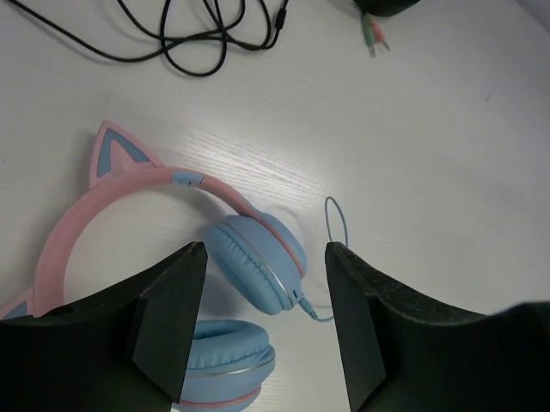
If the headphones located at x=256, y=252 started tipping sideways toward the pink headband located at x=125, y=167, which side of the headphones located at x=256, y=252, left or right as the camera sees it, would need a brace? Return JSON.

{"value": "left"}

With pixel rows counted downward from the top edge, which has the smaller row number, the pink headband located at x=125, y=167 or the headphones located at x=256, y=252? Return JSON.

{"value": "the pink headband"}

Placing a thin print of this photo face down on a lightbox and looking down through the paper, which side would the pink headband located at x=125, y=167 appear on: right or left? Return JSON.

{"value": "right"}

